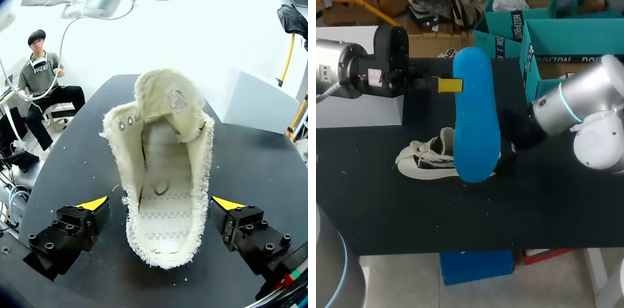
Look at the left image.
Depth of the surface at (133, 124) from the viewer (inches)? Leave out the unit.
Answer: 5.9
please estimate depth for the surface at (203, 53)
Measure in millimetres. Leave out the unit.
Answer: 1058
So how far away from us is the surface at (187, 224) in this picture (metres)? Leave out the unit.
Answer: 0.133
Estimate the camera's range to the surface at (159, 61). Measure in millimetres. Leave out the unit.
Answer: 1180
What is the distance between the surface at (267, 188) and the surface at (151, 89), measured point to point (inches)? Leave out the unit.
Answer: 9.8
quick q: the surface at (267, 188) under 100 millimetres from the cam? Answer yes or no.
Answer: no
